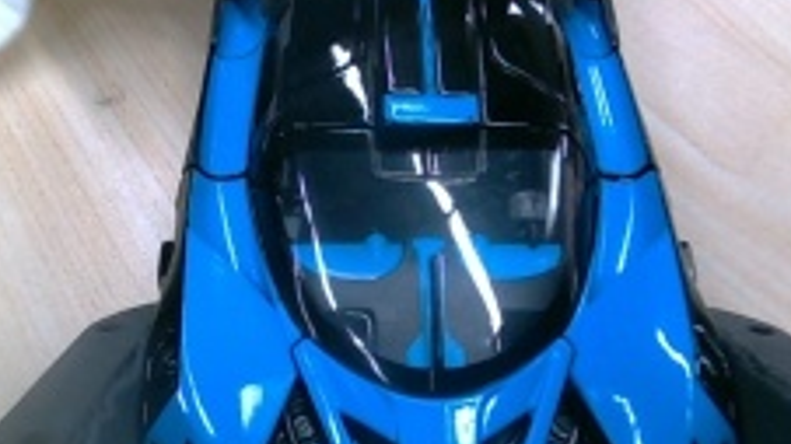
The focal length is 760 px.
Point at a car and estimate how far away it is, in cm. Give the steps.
Location: (442, 442)
Opposite edges: (159, 307), (701, 307)
Apparent size = 701 - 159 = 542 px
Physical size ~ 5.9 cm
Depth = focal length * physical size / apparent size = 760 * 5.9 / 542 = 8.3 cm
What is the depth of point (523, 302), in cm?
9.2
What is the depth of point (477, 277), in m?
0.093
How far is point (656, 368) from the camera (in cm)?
8.4
